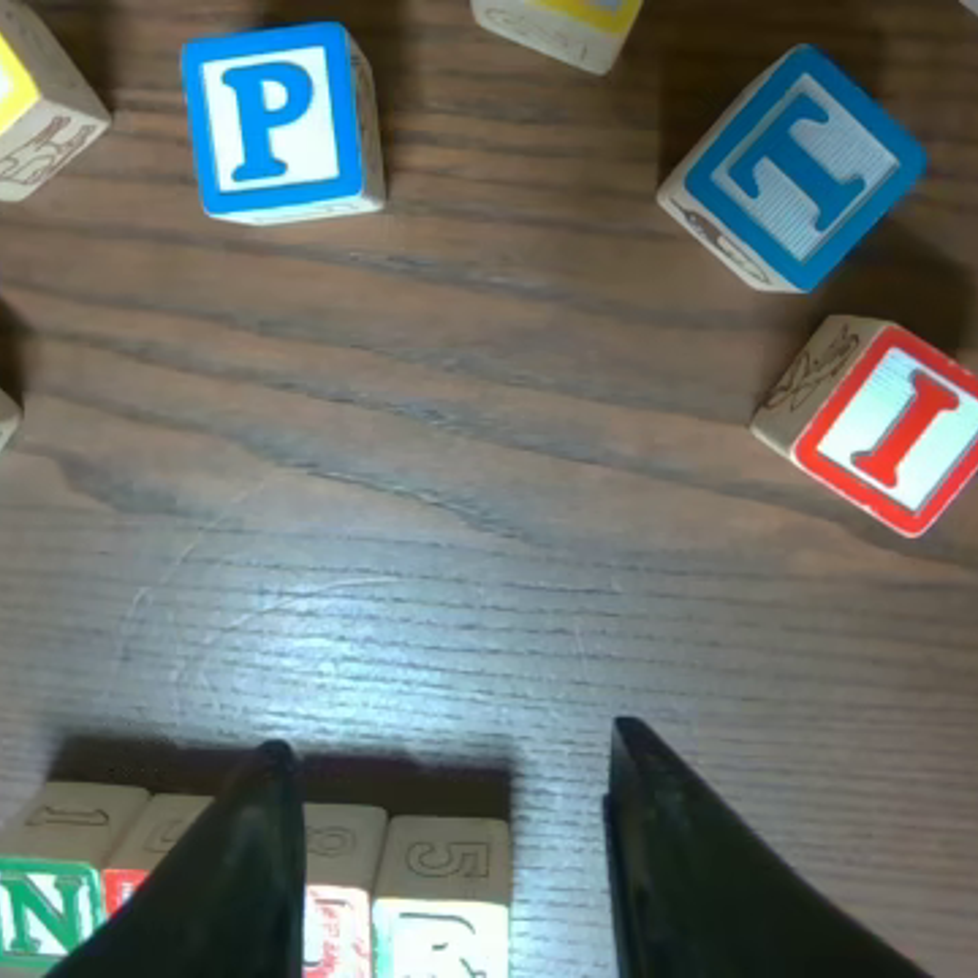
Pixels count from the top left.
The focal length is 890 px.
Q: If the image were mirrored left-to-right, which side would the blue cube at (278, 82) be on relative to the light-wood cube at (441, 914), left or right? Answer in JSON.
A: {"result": "right"}
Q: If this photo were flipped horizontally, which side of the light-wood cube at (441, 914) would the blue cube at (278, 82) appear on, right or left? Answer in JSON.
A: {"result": "right"}
